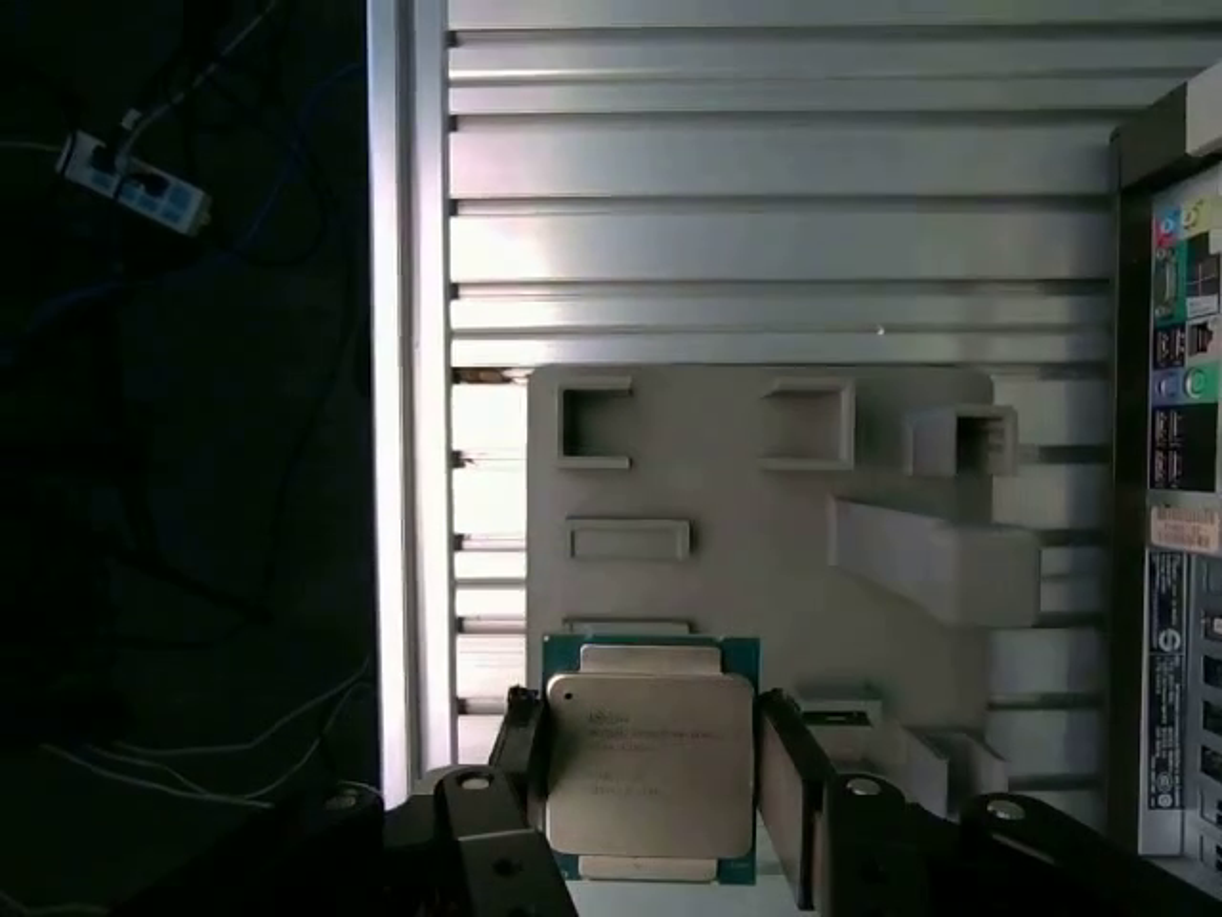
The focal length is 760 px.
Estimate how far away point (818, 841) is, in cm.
11.1
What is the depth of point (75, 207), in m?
1.180
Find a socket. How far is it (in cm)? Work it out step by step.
Pixel: (180, 209)
Opposite edges: (64, 150), (206, 219)
Size in pixels = sqrt((206 - 64)^2 + (219 - 150)^2) = 158 px
True size: about 25.2 cm
Distance = focal length * true size / size in pixels = 760 * 25.2 / 158 = 121.2 cm
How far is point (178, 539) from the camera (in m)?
1.197
